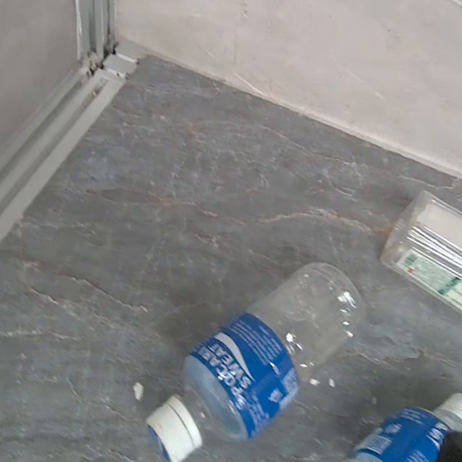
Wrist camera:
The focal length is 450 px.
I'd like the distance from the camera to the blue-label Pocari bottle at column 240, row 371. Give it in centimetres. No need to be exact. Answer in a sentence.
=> In this image, the depth of the blue-label Pocari bottle at column 240, row 371 is roughly 27 cm.
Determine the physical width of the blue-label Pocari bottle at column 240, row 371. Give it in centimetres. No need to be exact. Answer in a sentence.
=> A grasp on the blue-label Pocari bottle at column 240, row 371 requires a jaw opening of about 6 cm.
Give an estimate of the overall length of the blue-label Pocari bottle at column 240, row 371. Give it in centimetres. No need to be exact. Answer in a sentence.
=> The estimate for the length of the blue-label Pocari bottle at column 240, row 371 is 16 cm.
